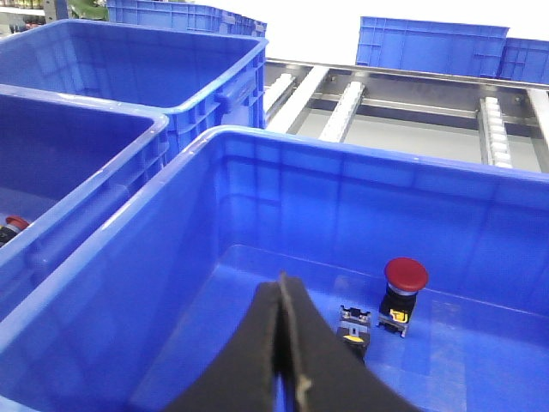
Any idea how far the spot at x=98, y=81 is from the spot at x=72, y=148 in m? A rough figure will do.
Around 0.34 meters
please estimate depth for the spot at x=161, y=250
In m, please. A rough figure will do.
Around 0.36 meters
Nearer to camera: the spot at x=378, y=39, or the spot at x=214, y=220?
The spot at x=214, y=220
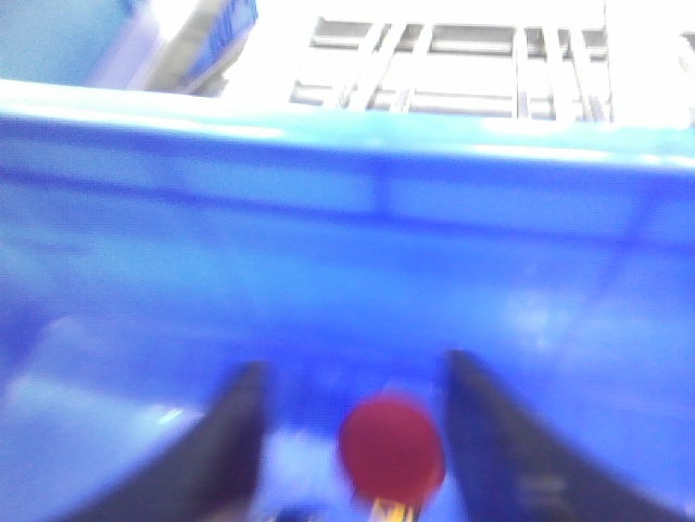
Any idea how far the spot at x=73, y=218 is from the spot at x=442, y=438 in m? A rough figure will do.
Around 0.15 meters
please estimate depth for the spot at x=310, y=144
In m, please. A rough figure will do.
Around 0.14 meters
Nearer to camera: the spot at x=421, y=454, or the spot at x=73, y=218?
The spot at x=421, y=454
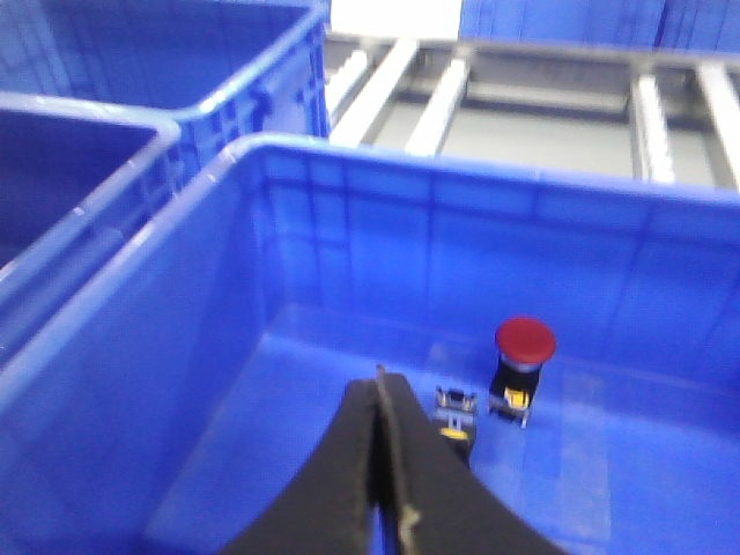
Any idea how far the spot at x=540, y=190 is from the spot at x=75, y=486 in m? A rough figure will do.
Around 0.30 meters
please estimate depth for the spot at x=604, y=213
In m, please. A rough figure will do.
Around 0.35 meters
Nearer to camera: the spot at x=52, y=211, or the spot at x=510, y=422?
The spot at x=510, y=422
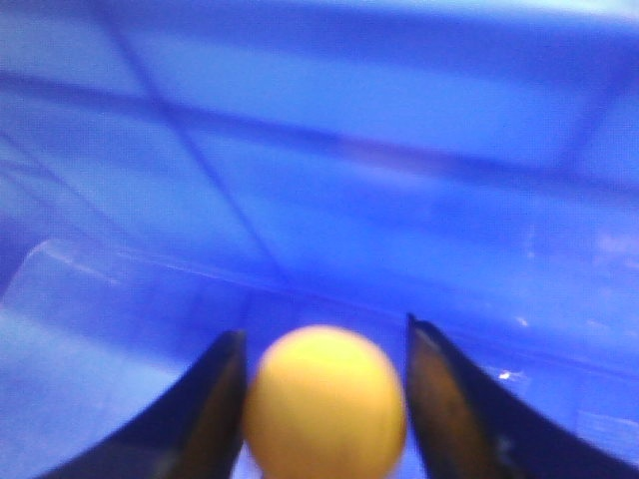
Any idea how far the spot at x=467, y=209 is from the spot at x=549, y=100 in m? A rough figure will do.
Around 0.03 meters
please estimate depth for the spot at x=572, y=458
In m, please. A rough figure will do.
Around 0.06 meters
Nearer to camera: the spot at x=549, y=100, or the spot at x=467, y=209?
The spot at x=549, y=100
